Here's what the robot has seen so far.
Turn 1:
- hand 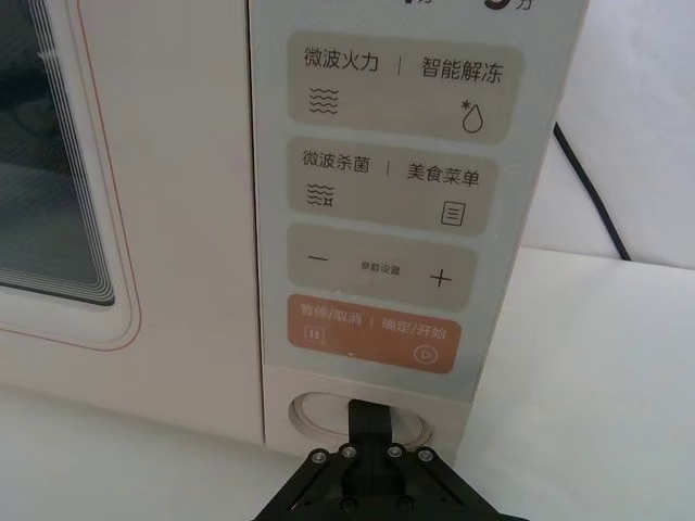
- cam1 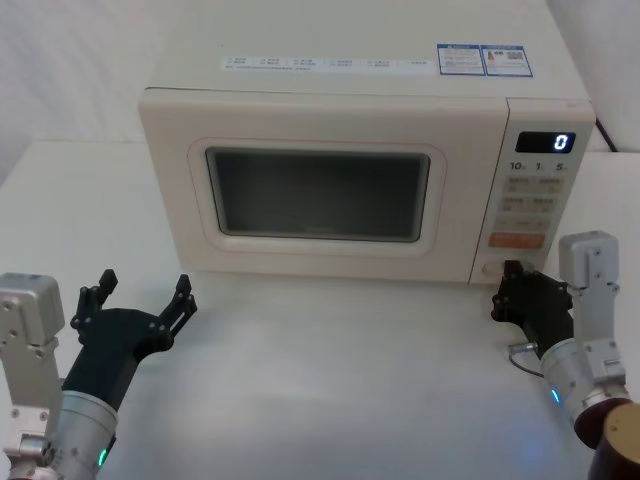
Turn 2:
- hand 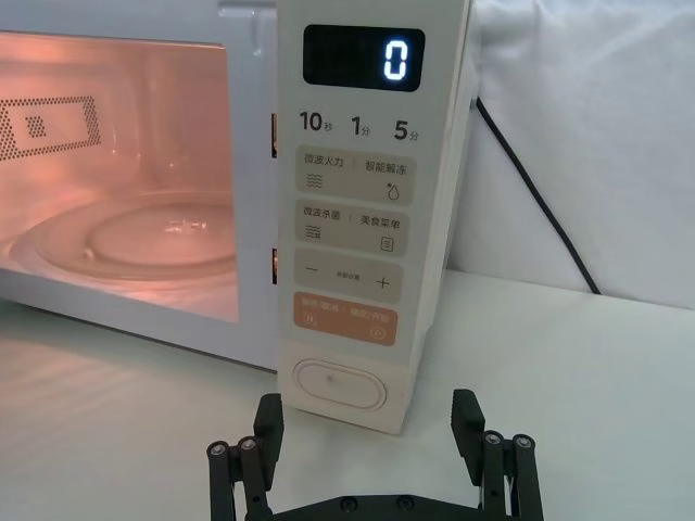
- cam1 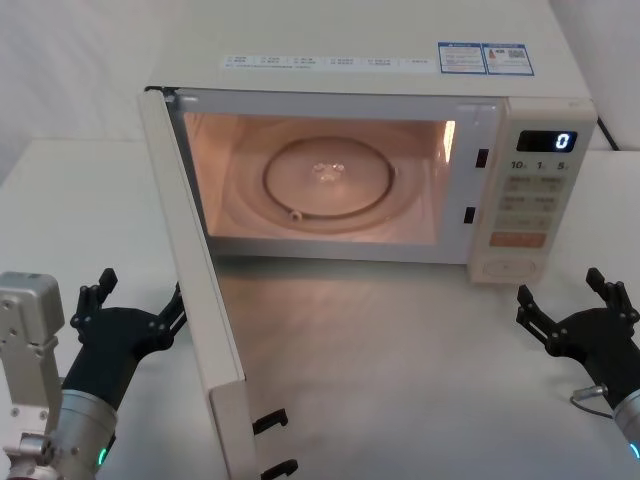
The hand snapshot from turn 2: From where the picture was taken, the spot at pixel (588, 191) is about 43.1 centimetres away.
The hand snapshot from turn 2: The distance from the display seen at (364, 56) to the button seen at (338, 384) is 17.5 centimetres.
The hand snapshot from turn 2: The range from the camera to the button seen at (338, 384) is 25.2 centimetres.
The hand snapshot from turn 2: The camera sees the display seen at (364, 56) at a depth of 17.9 centimetres.
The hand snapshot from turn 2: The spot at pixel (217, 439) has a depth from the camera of 26.3 centimetres.
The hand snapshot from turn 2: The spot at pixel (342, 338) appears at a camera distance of 23.7 centimetres.
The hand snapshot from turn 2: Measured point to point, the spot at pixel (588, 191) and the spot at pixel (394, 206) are 32.4 centimetres apart.
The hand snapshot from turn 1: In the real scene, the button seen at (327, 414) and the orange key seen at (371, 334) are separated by 4.7 centimetres, point to point.
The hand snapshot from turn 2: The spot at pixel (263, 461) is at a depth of 14.7 centimetres.
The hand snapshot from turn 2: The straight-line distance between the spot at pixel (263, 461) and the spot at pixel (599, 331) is 36.7 centimetres.
